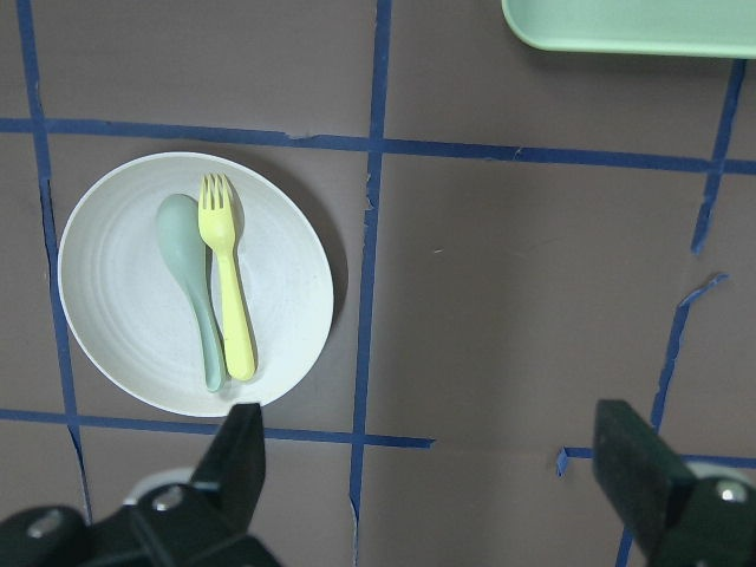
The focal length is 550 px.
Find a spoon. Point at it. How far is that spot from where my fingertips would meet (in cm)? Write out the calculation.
Where the fingertips would meet: at (427, 415), depth ≈ 15.9 cm
Spoon: at (196, 272), depth ≈ 40.2 cm
Ahead = object depth - fingertip depth = 40.2 - 15.9 = 24.3 cm
Right of the fingertips ≈ -15.0 cm
Down from the fingertips ≈ -4.5 cm
Straight-line distance = √(ahead² + right² + down²) = √(24.3² + (-15.0)² + (-4.5)²) = 28.9 cm
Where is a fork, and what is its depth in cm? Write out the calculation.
Location: (228, 285)
Edges: (212, 173), (238, 381)
Size in pixels = √((238 - 212)² + (381 - 173)²) = 210 px
Actual size ≈ 15.5 cm
Depth = focal length × actual size / size in pixels = 550 × 15.5 / 210 = 40.6 cm
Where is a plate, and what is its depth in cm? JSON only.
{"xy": [119, 294], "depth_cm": 41.6}
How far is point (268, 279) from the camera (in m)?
0.416
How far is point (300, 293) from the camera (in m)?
0.415
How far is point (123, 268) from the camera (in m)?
0.412
